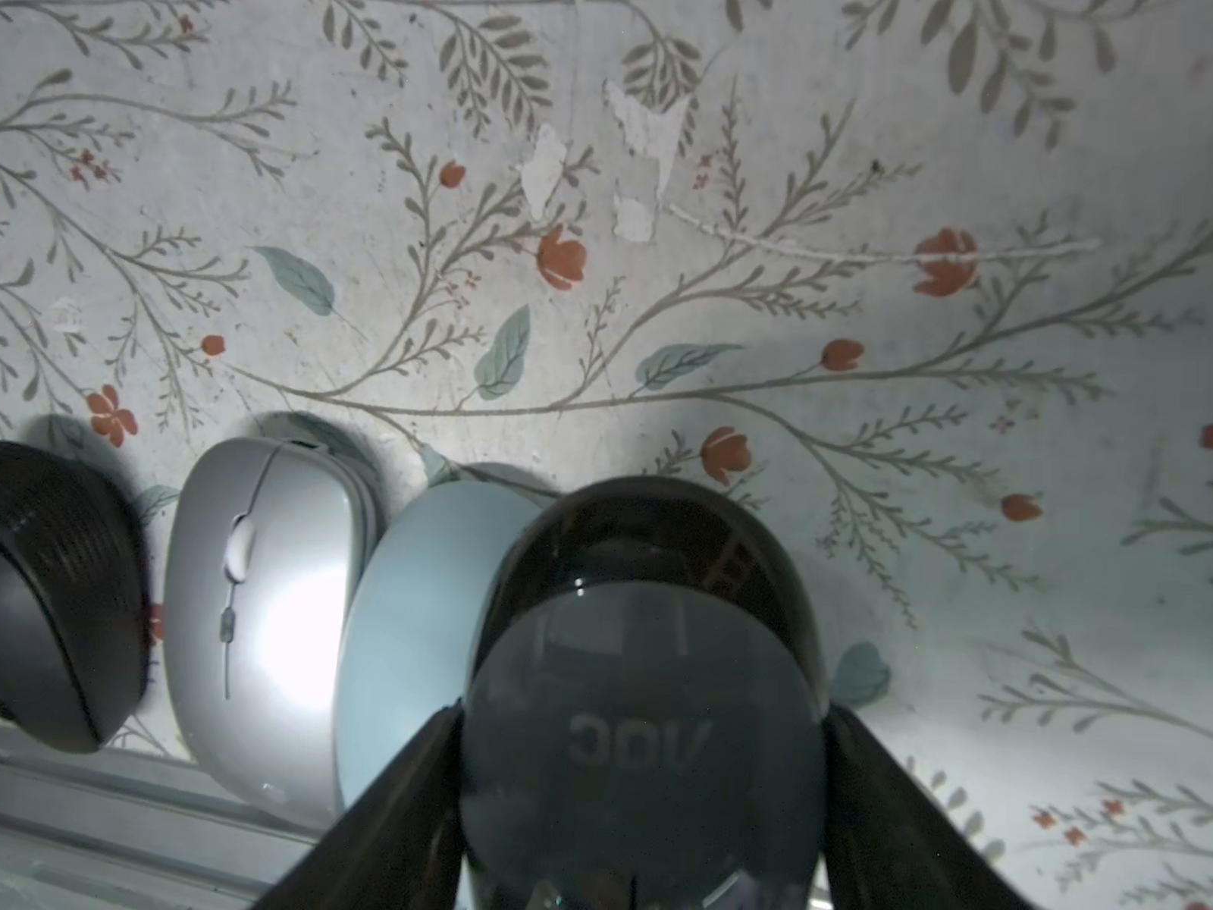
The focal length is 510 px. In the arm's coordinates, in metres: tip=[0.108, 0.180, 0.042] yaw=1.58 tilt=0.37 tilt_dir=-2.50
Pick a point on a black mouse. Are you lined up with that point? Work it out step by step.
Black mouse: at (46, 680)
Spot straight below the gripper: (685, 633)
Error right in the picture: about -0.186 m
Error up in the picture: about -0.025 m
Picture right, in the arm's axes = (cos(yaw), sin(yaw)) = (cos(1.58), sin(1.58)) = (-0.009, 1.000)
Picture up, in the arm's axes = (-sin(yaw), cos(yaw)) = (-1.000, -0.009)
Move = error right * picture right + error up * picture up = -0.186 * (-0.009, 1.000) + (-0.025) * (-1.000, -0.009) = (0.027, -0.186) m
New position = tip + move = (0.108, 0.180) + (0.027, -0.186) = (0.135, -0.006) m
Length of the move = sqrt(0.027^2 + (-0.186)^2) = 0.188 m
Lined up (within 0.02 m)? 0.188 >= 0.02, so no
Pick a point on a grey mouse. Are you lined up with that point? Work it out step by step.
Grey mouse: at (274, 535)
Spot straight below the gripper: (685, 633)
Error right in the picture: about -0.105 m
Error up in the picture: about 0.021 m
Picture right, in the arm's axes = (cos(yaw), sin(yaw)) = (cos(1.58), sin(1.58)) = (-0.009, 1.000)
Picture up, in the arm's axes = (-sin(yaw), cos(yaw)) = (-1.000, -0.009)
Move = error right * picture right + error up * picture up = -0.105 * (-0.009, 1.000) + 0.021 * (-1.000, -0.009) = (-0.020, -0.105) m
New position = tip + move = (0.108, 0.180) + (-0.020, -0.105) = (0.088, 0.075) m
Length of the move = sqrt((-0.020)^2 + (-0.105)^2) = 0.107 m
Lined up (within 0.02 m)? 0.107 >= 0.02, so no
